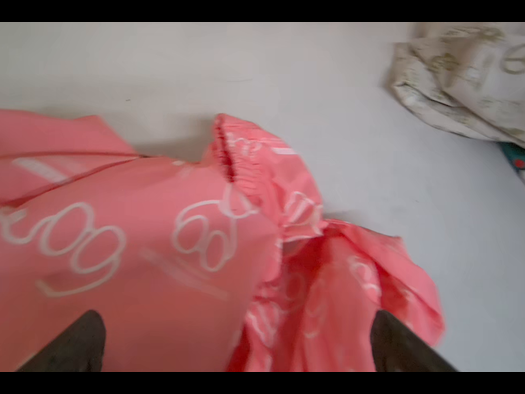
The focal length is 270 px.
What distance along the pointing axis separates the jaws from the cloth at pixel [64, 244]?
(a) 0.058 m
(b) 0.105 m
a
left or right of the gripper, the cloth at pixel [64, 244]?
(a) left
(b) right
a
